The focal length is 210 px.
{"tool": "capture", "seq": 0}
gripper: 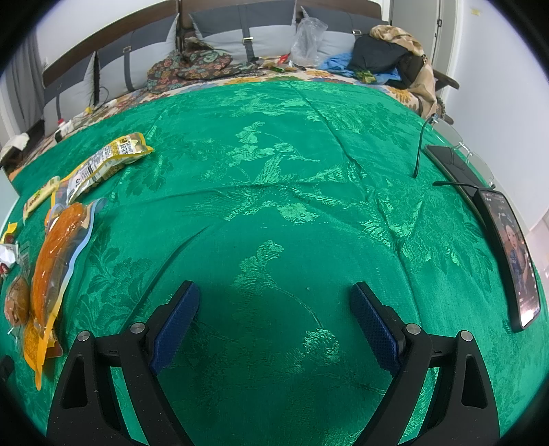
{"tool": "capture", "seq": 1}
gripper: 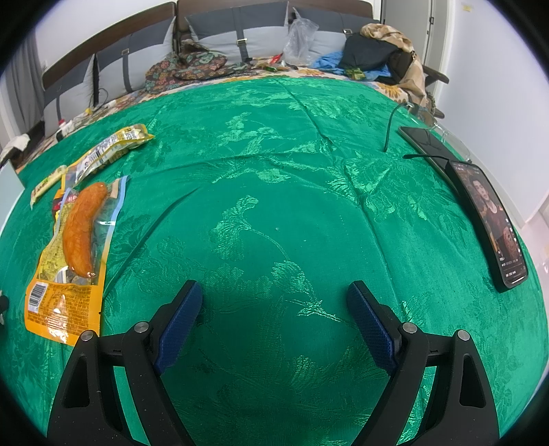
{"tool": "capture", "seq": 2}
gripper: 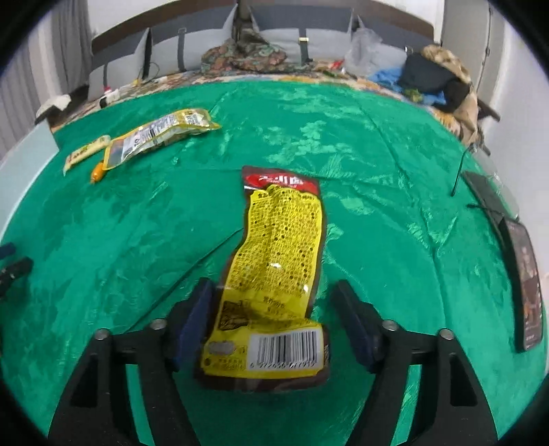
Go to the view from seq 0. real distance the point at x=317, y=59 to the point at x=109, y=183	115 cm.
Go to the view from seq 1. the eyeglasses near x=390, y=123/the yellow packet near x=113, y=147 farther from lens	The eyeglasses.
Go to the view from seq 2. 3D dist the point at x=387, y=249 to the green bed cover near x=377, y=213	3 cm.
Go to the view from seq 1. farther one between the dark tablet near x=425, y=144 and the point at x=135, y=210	The dark tablet near x=425, y=144.
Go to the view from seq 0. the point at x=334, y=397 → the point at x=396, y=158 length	23 cm.
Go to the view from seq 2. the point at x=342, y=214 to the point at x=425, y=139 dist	26 cm.
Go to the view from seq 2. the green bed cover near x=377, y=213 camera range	16 cm.
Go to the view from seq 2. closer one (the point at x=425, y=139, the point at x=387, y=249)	The point at x=387, y=249.
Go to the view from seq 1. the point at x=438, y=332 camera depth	9 cm.
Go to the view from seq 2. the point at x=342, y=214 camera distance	16 cm.
